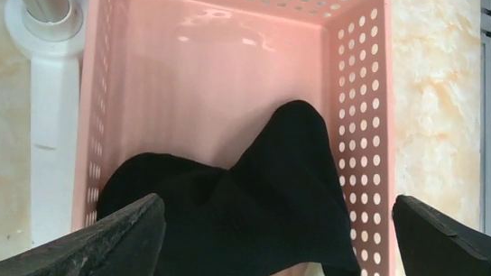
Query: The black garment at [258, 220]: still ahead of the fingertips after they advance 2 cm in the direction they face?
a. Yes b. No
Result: a. Yes
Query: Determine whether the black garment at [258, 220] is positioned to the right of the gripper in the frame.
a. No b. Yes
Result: a. No
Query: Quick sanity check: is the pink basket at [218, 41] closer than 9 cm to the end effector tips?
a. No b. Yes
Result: a. No
